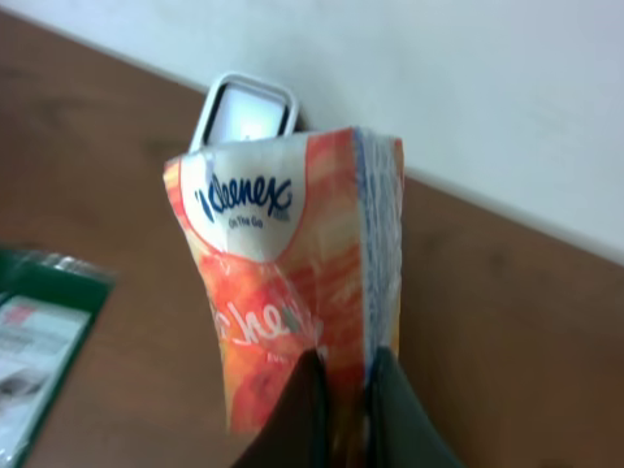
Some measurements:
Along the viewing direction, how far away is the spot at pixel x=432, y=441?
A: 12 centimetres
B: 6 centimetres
B
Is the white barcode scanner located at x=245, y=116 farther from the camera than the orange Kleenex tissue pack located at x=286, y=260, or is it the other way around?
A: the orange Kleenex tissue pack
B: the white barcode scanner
B
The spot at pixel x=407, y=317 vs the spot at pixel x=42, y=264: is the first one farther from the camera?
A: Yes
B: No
A
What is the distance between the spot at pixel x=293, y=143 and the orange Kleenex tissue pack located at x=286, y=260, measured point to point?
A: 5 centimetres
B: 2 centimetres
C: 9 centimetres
B
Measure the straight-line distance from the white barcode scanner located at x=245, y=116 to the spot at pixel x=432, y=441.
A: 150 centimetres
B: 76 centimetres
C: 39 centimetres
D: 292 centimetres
C
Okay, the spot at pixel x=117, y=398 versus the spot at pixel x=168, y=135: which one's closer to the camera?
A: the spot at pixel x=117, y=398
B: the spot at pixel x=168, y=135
A
